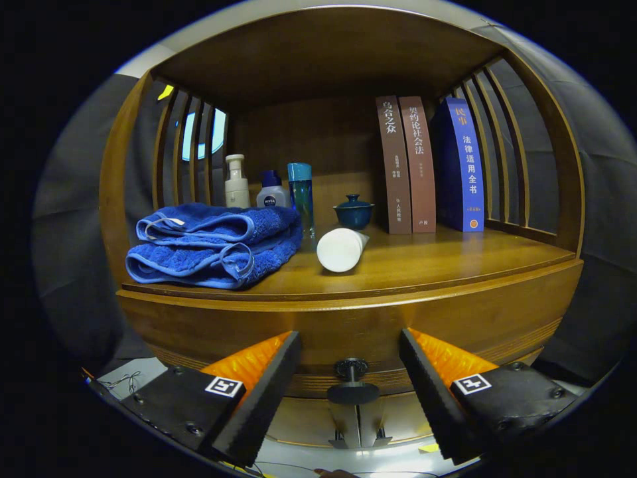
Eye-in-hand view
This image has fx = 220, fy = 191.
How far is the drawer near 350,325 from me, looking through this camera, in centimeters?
13.0 cm.

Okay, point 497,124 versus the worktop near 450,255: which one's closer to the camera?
The worktop near 450,255.

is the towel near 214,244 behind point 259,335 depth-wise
Yes.

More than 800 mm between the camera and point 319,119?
No.

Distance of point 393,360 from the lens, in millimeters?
132 mm.

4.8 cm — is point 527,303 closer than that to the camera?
No.

